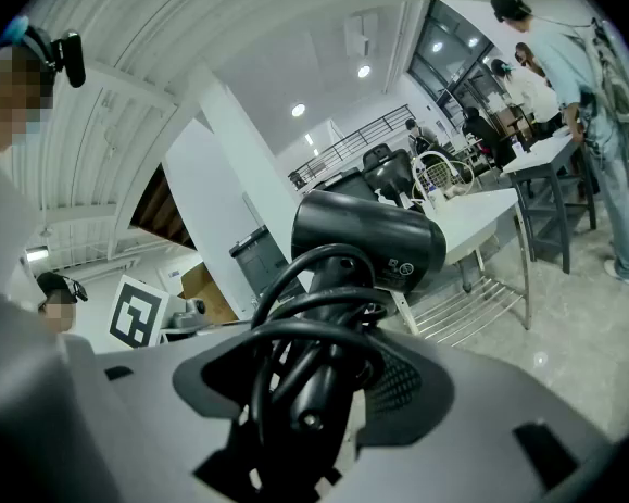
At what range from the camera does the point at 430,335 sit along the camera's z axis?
2.630 feet

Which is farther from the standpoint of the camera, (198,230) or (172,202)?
(172,202)

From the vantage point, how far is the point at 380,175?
140.4cm

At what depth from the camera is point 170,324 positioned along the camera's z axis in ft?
0.373

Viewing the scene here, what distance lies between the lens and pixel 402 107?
4.647 metres

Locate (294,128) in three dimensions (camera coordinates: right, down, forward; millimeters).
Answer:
(-674, -4352, 4944)

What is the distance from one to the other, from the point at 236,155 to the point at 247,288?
3.647ft

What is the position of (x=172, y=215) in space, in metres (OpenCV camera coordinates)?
(-2.363, -0.582, 2.163)

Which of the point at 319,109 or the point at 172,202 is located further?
the point at 319,109

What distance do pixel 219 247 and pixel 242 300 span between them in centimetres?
54.2

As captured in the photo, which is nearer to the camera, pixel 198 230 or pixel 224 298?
pixel 198 230

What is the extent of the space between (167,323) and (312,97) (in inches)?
258.95

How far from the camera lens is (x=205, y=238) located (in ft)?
4.357

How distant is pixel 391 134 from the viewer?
5.139 meters

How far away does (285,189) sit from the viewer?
0.847 metres

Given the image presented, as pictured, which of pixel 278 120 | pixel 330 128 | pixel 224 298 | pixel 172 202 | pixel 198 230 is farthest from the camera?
pixel 330 128

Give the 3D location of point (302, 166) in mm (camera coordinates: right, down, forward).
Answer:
(-444, -3223, 5775)

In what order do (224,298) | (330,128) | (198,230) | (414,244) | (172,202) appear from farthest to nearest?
(330,128)
(172,202)
(224,298)
(198,230)
(414,244)

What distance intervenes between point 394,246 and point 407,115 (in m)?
7.947

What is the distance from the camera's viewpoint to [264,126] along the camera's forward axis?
4.357 metres

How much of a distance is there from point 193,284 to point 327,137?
643.7 cm

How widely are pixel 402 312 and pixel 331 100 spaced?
682.1 cm

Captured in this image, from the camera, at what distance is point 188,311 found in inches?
5.95
